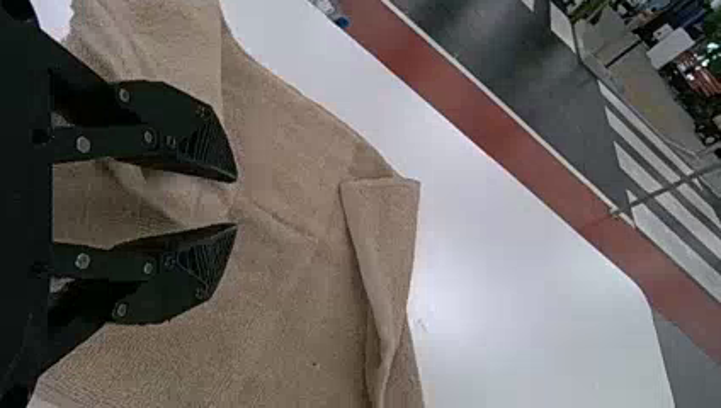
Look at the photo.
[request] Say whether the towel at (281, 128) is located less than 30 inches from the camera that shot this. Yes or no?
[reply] yes
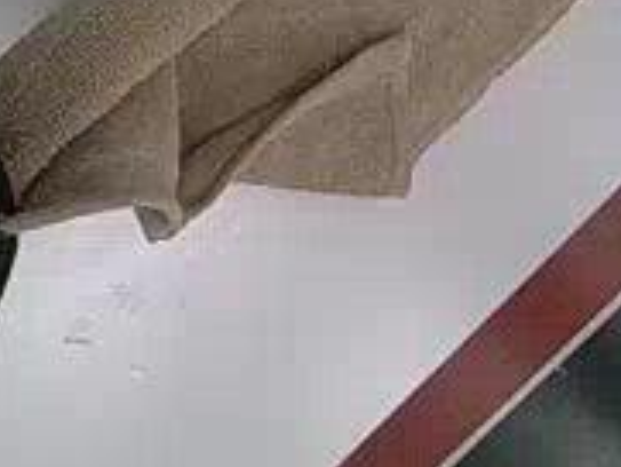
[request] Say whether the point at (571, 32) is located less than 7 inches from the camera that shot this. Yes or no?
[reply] no
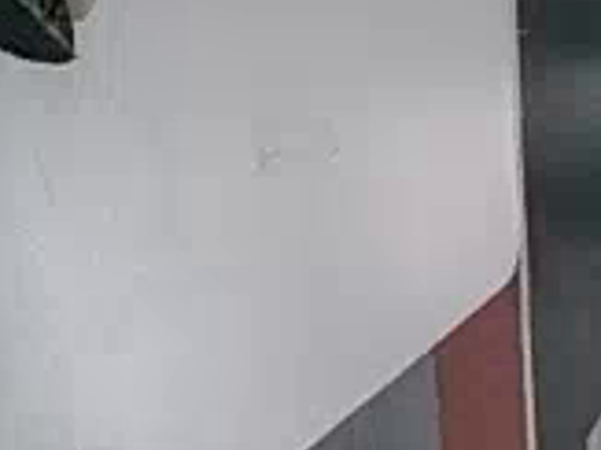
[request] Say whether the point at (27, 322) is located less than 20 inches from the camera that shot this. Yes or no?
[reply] yes
